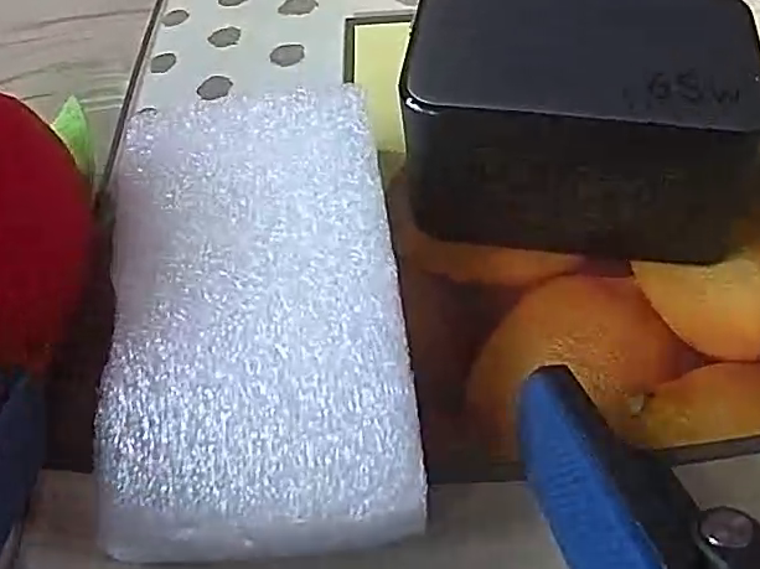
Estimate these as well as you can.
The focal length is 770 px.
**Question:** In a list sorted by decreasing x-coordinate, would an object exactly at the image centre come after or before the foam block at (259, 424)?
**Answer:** before

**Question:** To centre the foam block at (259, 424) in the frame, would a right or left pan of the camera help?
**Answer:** left

